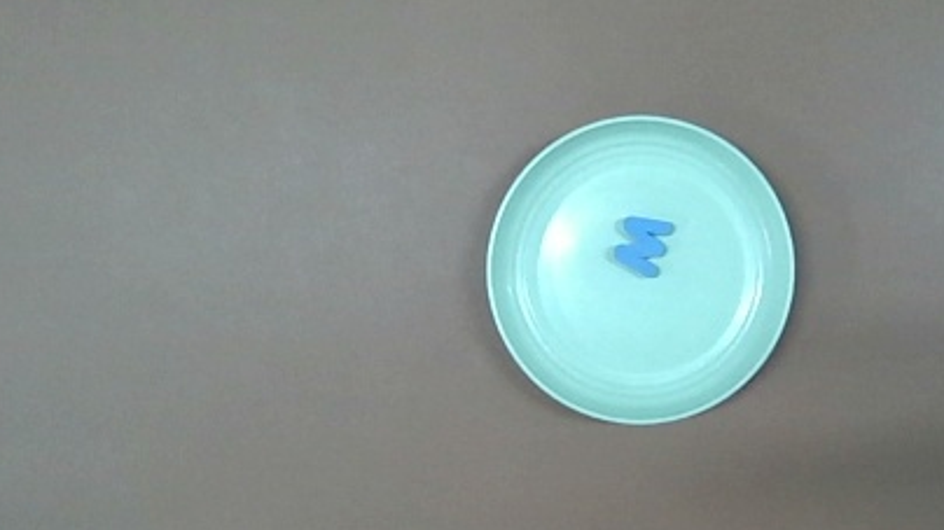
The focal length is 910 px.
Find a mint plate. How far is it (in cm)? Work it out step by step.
Location: (751, 321)
Endpoints: (487, 270), (795, 270)
Apparent span = 795 - 487 = 308 px
Physical span ~ 20.0 cm
Distance from the camera = focal length * physical span / apparent span = 910 * 20.0 / 308 = 59.1 cm
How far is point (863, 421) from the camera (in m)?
0.622
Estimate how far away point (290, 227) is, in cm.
61.1
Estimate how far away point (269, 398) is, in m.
0.624
